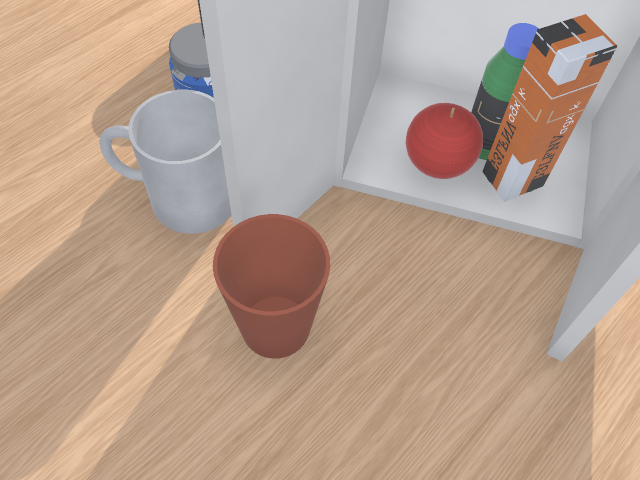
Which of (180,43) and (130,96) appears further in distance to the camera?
(130,96)

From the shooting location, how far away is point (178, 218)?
1.908 ft

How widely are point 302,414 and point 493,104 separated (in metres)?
0.32

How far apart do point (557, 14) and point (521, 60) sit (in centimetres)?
8.0

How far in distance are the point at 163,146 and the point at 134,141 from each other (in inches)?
2.96

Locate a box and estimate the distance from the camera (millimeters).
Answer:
[547,104], 506 millimeters

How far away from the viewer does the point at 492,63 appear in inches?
22.33

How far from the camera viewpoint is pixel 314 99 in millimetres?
499

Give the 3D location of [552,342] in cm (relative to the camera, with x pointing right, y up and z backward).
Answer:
(19.3, -8.5, -54.0)

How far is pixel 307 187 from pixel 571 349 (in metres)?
0.26

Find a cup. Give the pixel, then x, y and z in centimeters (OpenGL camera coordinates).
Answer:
(272, 281), at (-4.0, -3.5, -54.7)

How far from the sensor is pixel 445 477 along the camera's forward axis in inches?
19.37

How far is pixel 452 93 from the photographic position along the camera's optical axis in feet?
2.26

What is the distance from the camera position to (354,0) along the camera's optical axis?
0.45 m

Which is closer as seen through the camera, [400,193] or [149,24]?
[400,193]

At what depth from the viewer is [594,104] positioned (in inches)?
25.83

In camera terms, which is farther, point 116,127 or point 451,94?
point 451,94

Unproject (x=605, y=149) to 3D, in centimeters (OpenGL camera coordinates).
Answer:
(26.1, 8.3, -59.4)

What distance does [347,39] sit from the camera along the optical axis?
483mm
